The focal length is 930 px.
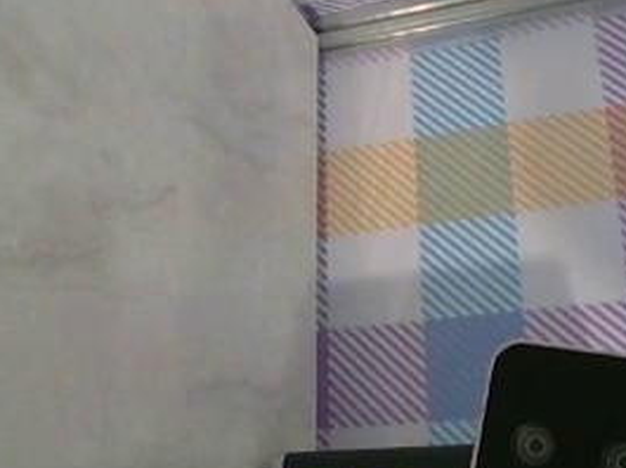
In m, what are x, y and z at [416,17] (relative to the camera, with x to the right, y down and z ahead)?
(0.100, -0.209, 0.884)

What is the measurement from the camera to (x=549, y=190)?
810 millimetres

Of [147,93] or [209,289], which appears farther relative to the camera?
[209,289]

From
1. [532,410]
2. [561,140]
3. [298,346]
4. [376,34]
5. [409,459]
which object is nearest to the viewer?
[532,410]

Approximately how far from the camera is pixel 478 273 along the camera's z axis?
2.660 feet

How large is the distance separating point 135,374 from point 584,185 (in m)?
0.453

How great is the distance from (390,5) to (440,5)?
0.048 m

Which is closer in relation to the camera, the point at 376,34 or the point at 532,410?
the point at 532,410

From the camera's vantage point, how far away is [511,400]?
0.635ft

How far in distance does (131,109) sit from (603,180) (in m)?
0.438

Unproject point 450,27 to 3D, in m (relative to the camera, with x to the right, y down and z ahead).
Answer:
(0.131, -0.199, 0.877)

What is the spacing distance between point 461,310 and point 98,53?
41.7 centimetres

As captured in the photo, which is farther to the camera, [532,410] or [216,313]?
[216,313]

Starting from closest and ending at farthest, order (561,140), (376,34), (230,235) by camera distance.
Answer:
(230,235)
(561,140)
(376,34)

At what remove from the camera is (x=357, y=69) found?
91.9 centimetres

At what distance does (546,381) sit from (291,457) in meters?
0.460

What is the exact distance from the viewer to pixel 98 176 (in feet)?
1.647

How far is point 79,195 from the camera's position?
1.586 feet

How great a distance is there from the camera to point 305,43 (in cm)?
84.0

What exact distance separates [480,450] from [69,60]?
1.197 feet

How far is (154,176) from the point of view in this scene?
56.0cm

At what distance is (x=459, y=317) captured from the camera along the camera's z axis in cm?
80.5

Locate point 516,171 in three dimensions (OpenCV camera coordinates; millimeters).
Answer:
(182, -57, 826)
